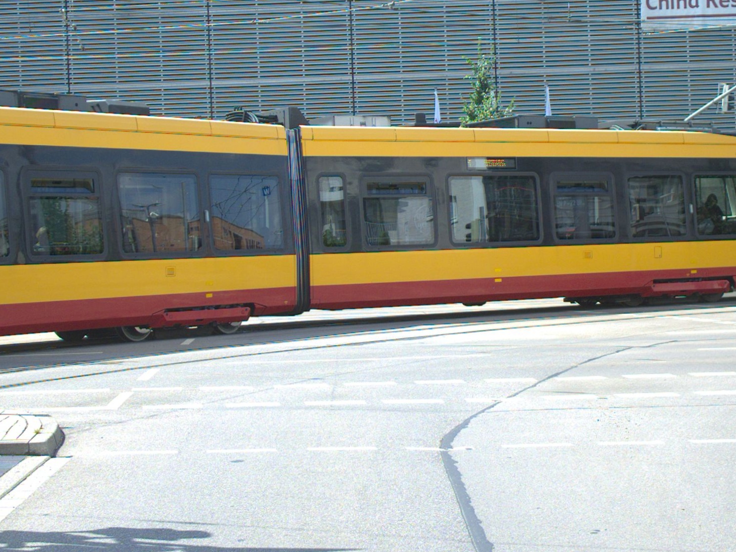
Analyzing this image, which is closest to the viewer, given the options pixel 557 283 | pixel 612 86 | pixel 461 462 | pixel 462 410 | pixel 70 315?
pixel 461 462

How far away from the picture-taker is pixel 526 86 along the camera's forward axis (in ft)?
212

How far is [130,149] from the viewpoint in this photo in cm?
2460

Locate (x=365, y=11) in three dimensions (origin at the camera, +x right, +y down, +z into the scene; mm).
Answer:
(-71, -9881, 64596)

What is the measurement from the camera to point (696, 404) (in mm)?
14914

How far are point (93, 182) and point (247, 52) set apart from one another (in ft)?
125

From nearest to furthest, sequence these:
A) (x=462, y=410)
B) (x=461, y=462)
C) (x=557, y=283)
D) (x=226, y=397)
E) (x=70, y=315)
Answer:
(x=461, y=462)
(x=462, y=410)
(x=226, y=397)
(x=70, y=315)
(x=557, y=283)

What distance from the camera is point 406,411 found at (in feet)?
47.9

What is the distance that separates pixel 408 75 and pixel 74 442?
173 ft

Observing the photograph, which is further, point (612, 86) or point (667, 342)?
point (612, 86)

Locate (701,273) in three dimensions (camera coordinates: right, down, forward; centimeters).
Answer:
(630, -4, 3267)

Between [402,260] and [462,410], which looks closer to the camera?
[462,410]

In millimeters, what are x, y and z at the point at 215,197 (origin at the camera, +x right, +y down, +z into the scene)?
(-2600, -1339, 29322)

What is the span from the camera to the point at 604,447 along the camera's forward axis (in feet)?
40.1

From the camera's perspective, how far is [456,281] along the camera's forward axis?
29.6 m

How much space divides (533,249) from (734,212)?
5.16m

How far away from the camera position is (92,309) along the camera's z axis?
938 inches

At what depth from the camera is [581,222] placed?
101 feet

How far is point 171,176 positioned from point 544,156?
26.6 ft

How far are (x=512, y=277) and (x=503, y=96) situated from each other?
2666cm

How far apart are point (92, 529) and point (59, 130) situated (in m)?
15.2

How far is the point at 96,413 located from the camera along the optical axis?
48.0 ft
